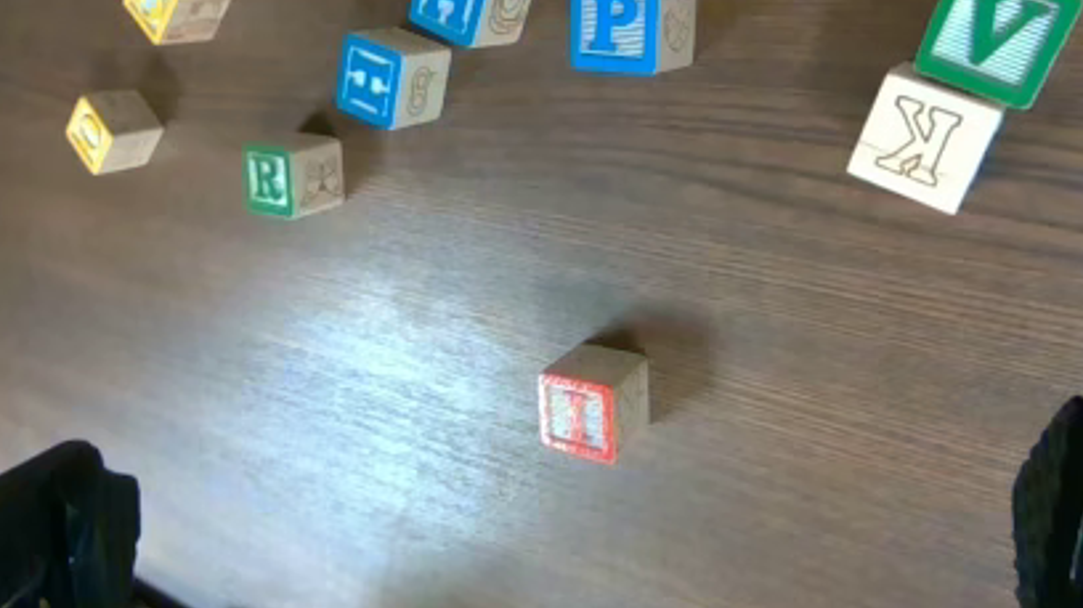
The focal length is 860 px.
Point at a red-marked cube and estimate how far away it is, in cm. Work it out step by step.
Pixel: (595, 383)
Endpoints: (594, 346), (594, 460)
Span in pixels = 460 - 346 = 114 px
Physical span ≈ 4.1 cm
Distance from the camera = focal length * physical span / span in pixels = 860 * 4.1 / 114 = 30.9 cm
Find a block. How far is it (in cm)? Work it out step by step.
Pixel: (930, 128)
Endpoints: (869, 115), (978, 163)
Span in pixels = sqrt((978 - 869)^2 + (163 - 115)^2) = 119 px
Physical span ≈ 3.0 cm
Distance from the camera = focal length * physical span / span in pixels = 860 * 3.0 / 119 = 21.7 cm
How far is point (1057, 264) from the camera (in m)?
0.242
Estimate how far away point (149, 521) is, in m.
0.547
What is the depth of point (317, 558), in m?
0.460
